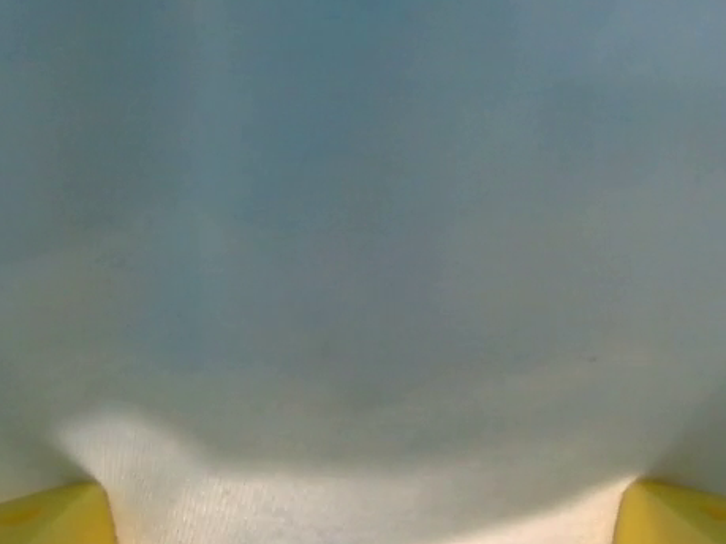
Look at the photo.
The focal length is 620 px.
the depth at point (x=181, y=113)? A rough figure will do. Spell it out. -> Eight centimetres
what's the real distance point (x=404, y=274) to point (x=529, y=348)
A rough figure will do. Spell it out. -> Two centimetres
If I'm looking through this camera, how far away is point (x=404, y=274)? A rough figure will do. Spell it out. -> Nine centimetres
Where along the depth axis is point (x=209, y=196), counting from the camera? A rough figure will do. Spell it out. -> Eight centimetres
